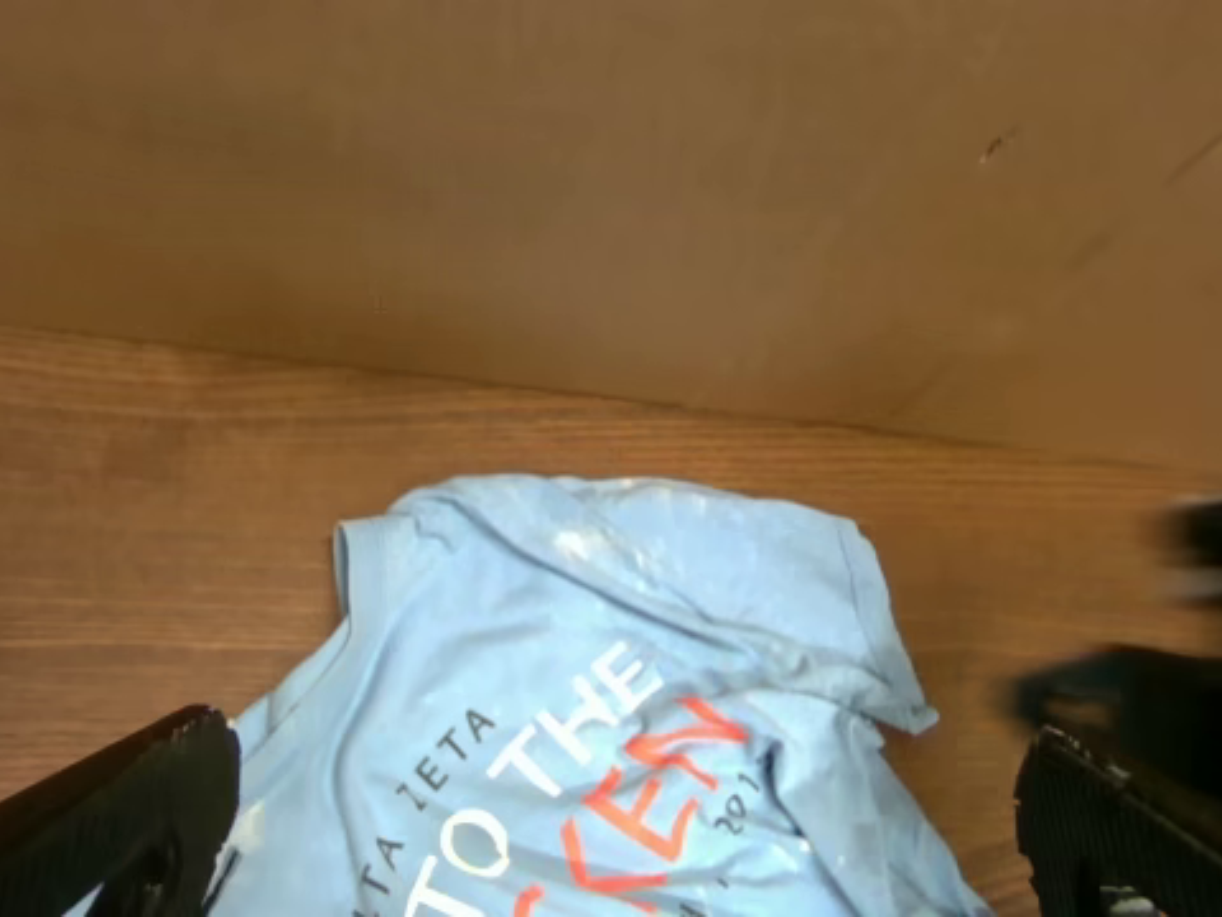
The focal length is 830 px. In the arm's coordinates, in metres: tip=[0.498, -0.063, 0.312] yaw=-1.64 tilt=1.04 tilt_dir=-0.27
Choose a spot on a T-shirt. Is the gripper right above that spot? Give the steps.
T-shirt: pixel (566, 737)
Spot straight below the gripper: (389, 908)
Error right in the picture ≈ 0.074 m
Error up in the picture ≈ 0.077 m
Picture right, in the arm's axes = (cos(yaw), sin(yaw)) = (cos(-1.64), sin(-1.64)) = (-0.069, -0.998)
Picture up, in the arm's axes = (-sin(yaw), cos(yaw)) = (0.998, -0.069)
Move = error right × picture right + error up × picture up = 0.074 × (-0.069, -0.998) + 0.077 × (0.998, -0.069) = (0.072, -0.079) m
New position = tip + move = (0.498, -0.063) + (0.072, -0.079) = (0.570, -0.142) m
Length of the move = √(0.072² + (-0.079)²) = 0.107 m
Lined up (within 0.02 m)? 0.107 ≥ 0.02, so no
